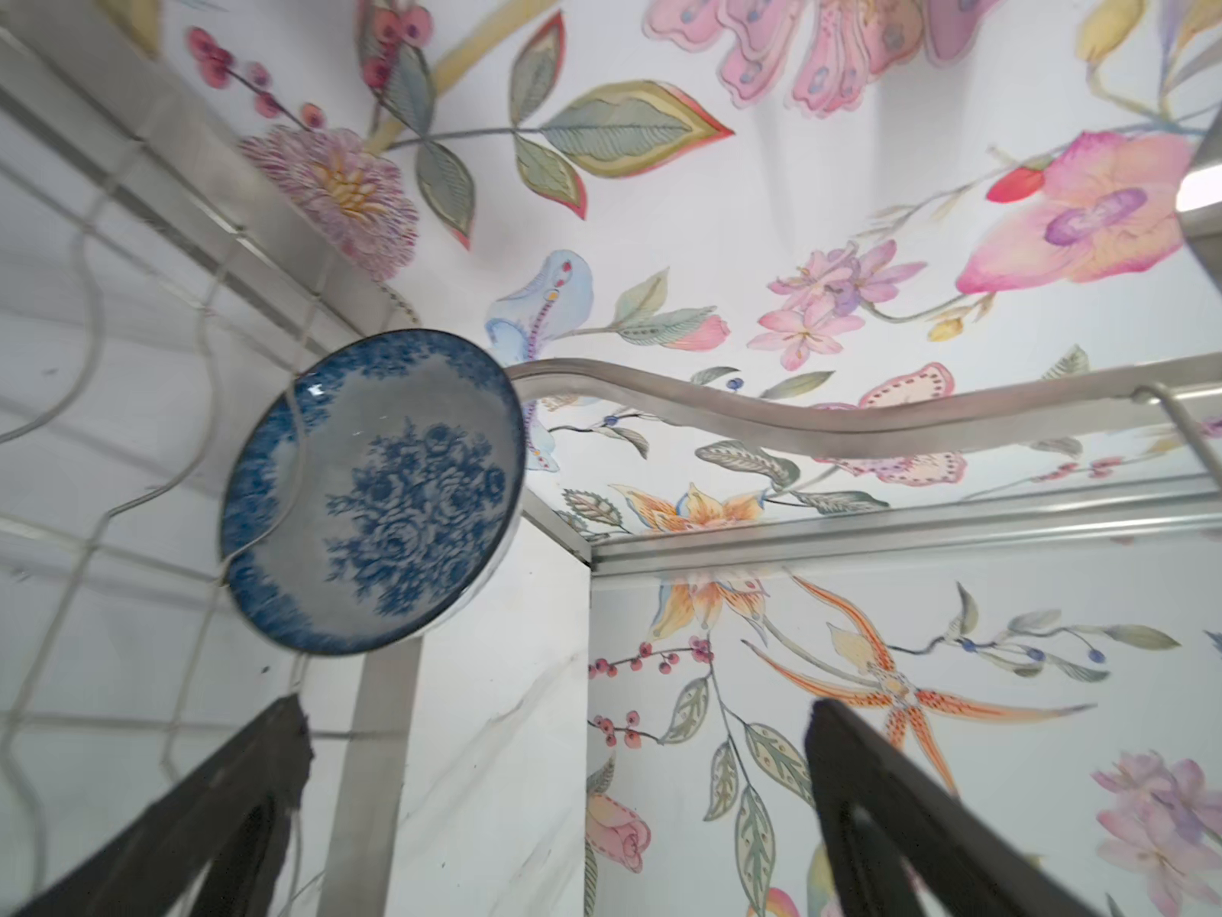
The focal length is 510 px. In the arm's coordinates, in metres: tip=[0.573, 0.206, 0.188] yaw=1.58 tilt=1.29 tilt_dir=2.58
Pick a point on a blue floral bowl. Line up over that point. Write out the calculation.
Blue floral bowl: pixel (386, 545)
Spot straight below the gripper: (77, 724)
Gap right in the picture ≈ 0.060 m
Gap up in the picture ≈ 0.061 m
Picture right, in the arm's axes = (cos(yaw), sin(yaw)) = (cos(1.58), sin(1.58)) = (-0.009, 1.000)
Picture up, in the arm's axes = (-sin(yaw), cos(yaw)) = (-1.000, -0.009)
Move = gap right × picture right + gap up × picture up = 0.060 × (-0.009, 1.000) + 0.061 × (-1.000, -0.009) = (-0.062, 0.059) m
Goal = tip + move = (0.573, 0.206) + (-0.062, 0.059) = (0.511, 0.265) m
Length of the move = √((-0.062)² + 0.059²) = 0.086 m
Lined up to begin with (within 0.02 m)? 0.086 ≥ 0.02, so no
